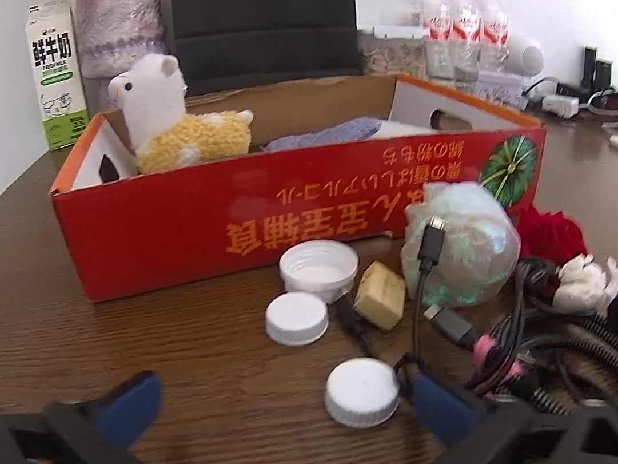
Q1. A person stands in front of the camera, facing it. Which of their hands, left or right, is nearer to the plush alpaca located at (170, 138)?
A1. right

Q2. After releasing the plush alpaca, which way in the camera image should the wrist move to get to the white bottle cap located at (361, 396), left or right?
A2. right

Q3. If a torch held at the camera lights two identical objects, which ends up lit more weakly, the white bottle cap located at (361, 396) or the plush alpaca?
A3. the plush alpaca

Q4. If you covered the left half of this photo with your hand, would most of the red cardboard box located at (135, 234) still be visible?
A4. no

